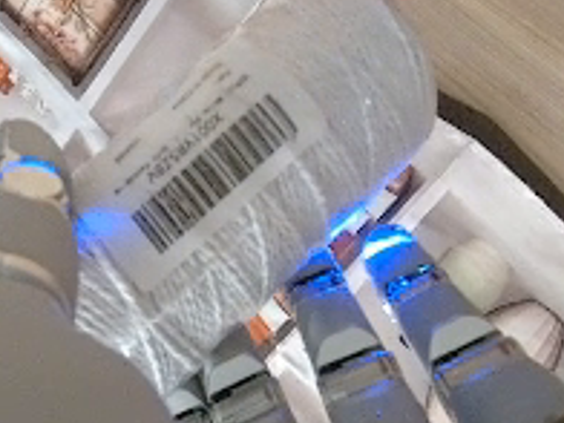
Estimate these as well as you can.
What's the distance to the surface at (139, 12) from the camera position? 0.638m from the camera.
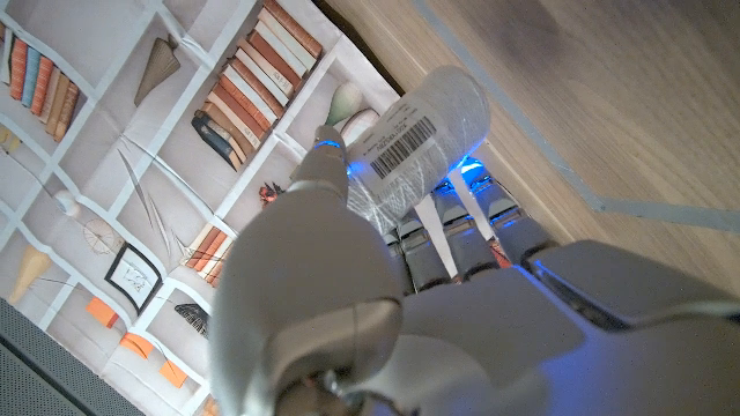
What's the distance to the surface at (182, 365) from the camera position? 0.554m from the camera.
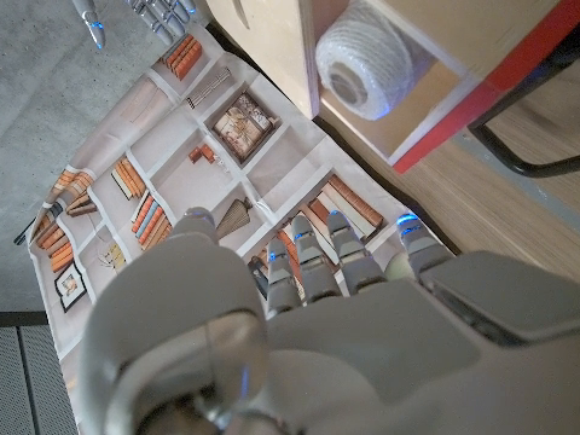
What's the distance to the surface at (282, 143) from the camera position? 0.600m from the camera.
